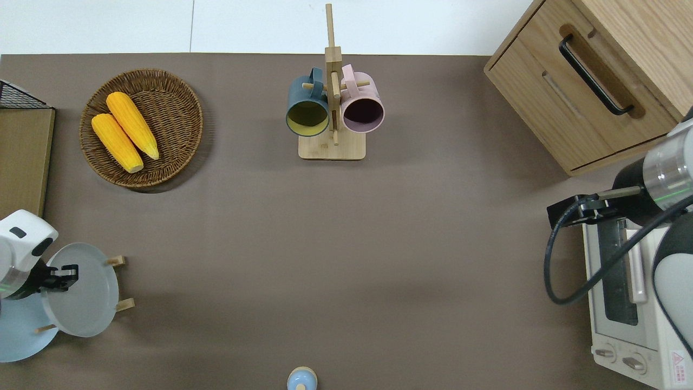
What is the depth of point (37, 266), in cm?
57.9
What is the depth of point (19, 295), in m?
0.565
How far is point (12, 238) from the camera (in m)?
0.531
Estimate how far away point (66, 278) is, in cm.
64.0
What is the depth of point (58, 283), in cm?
66.6
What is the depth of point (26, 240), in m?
0.535
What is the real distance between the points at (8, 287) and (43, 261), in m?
0.083
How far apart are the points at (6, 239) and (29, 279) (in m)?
0.076
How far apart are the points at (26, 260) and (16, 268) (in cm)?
1.6
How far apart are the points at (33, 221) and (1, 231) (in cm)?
3.6
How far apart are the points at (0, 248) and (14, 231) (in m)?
0.047
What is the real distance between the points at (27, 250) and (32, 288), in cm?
8.8
